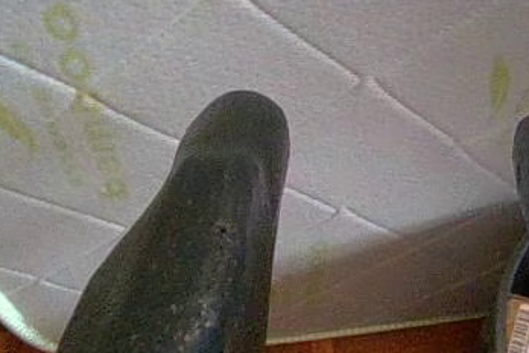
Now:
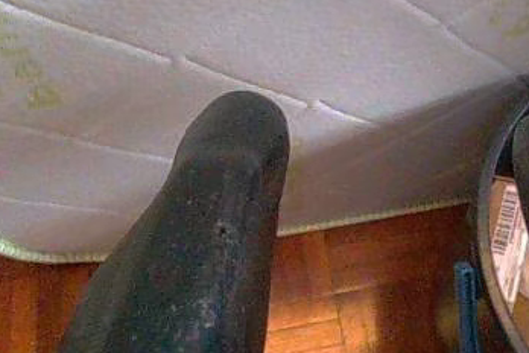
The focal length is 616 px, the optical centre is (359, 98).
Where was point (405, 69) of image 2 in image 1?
[423, 183]
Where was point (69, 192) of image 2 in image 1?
hidden
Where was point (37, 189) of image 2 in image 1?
[81, 277]
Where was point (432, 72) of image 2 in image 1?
[447, 187]
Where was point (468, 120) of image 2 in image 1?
[477, 235]
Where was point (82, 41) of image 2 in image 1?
[160, 143]
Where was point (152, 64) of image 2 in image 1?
hidden
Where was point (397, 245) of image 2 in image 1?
out of view
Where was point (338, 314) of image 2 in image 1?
out of view
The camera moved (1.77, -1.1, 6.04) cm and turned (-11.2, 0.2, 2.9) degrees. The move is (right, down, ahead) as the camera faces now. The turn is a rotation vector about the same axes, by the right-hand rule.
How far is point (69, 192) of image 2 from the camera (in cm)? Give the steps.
In image 1: hidden, so can't triangulate
Estimated depth ≈ 47.0 cm
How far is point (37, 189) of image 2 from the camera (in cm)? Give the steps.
In image 1: (81, 277)
Lens distortion: small
Corrected for the turn = (81, 277) rotated by (11.2, -0.2, -2.9) degrees = (95, 165)
Disparity in x = 95 - 37 = 58 px
Pixels from centre = 95 - 359 = -264 px
Depth = (focal length × move right - pixels from centre × move ahead) / disparity = (616 × 1.77 - (-264) × 6.04) / 58 = (1090.32 - (-1594.56)) / 58 = 2684.88 / 58 = 46.3 cm
